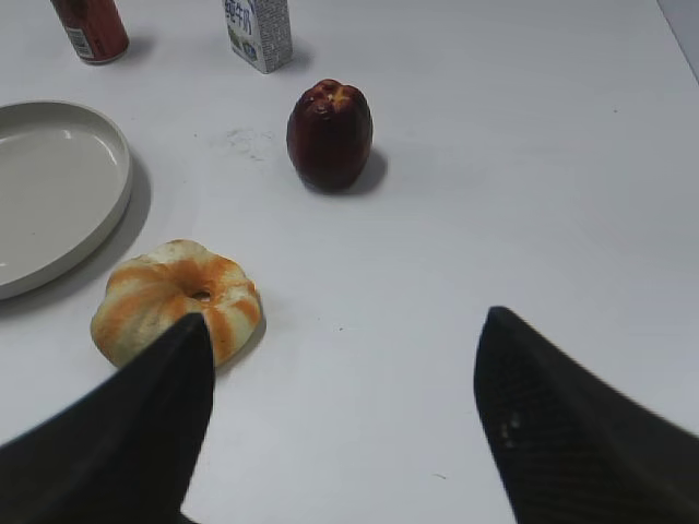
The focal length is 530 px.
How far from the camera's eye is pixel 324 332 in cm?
36.9

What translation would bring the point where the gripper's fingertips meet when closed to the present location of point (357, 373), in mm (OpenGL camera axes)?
(5, -61, -229)

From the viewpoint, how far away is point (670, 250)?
398 mm

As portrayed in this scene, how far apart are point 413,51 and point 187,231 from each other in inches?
11.96

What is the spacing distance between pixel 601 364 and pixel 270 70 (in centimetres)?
40.6

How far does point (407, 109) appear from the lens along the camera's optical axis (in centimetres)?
50.8

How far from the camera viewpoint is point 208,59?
1.875 feet

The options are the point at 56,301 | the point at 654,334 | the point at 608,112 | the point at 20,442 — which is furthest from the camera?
the point at 608,112

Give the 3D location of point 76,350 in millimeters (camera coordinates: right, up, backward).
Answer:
(-188, -74, -370)

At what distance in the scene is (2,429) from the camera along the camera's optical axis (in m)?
0.338

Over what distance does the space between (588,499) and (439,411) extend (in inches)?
10.49

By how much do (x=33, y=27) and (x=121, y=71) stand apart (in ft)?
0.514

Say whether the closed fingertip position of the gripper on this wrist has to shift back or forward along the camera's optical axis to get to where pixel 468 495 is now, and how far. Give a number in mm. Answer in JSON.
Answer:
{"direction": "forward", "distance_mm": 182}

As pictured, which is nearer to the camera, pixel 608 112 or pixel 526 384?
pixel 526 384

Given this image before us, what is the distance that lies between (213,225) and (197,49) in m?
0.251

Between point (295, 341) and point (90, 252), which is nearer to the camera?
point (295, 341)

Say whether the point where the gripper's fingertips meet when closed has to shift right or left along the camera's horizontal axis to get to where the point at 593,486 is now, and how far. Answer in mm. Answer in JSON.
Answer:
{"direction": "right", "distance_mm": 34}

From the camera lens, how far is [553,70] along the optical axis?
1.746ft

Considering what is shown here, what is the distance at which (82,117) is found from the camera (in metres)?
0.485

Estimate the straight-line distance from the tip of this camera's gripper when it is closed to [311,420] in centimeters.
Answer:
22.9

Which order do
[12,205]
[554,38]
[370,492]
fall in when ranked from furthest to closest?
[554,38]
[12,205]
[370,492]

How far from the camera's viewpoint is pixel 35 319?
0.387 m

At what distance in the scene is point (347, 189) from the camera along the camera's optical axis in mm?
450

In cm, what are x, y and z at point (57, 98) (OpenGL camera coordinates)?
(-29.6, 14.4, -54.3)

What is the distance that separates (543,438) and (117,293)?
0.309 metres

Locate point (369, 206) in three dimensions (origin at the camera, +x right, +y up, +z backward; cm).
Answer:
(1.5, 2.9, -43.8)

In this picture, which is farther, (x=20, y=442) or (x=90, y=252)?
(x=90, y=252)
